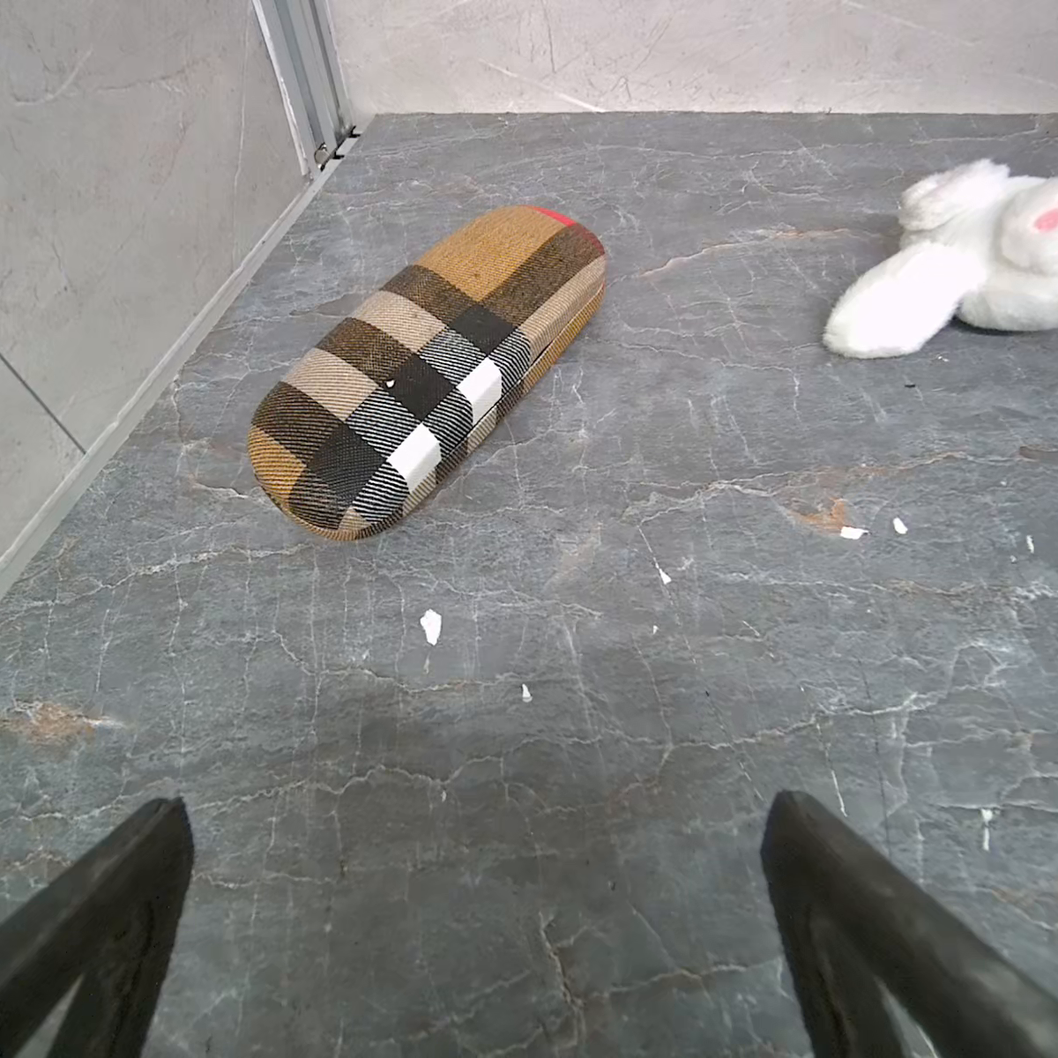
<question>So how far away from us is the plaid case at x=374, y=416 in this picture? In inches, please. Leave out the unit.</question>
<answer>7.2</answer>
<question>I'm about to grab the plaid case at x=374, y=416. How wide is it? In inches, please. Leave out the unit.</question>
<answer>2.4</answer>
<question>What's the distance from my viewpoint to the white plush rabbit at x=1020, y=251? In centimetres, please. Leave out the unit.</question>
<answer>19.1</answer>
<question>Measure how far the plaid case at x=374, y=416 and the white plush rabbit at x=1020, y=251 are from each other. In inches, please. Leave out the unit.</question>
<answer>8.4</answer>
